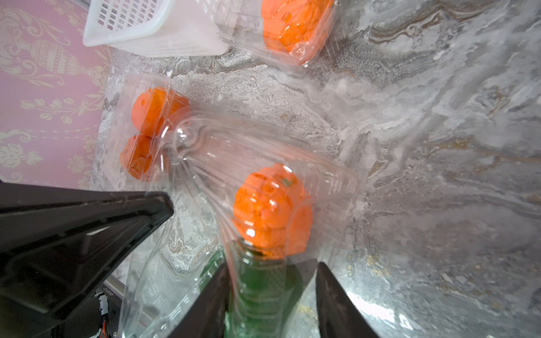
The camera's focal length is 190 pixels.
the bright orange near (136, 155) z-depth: 10.2 inches
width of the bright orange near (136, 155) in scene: 1.8 inches
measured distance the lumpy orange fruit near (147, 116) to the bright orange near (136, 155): 2.1 inches
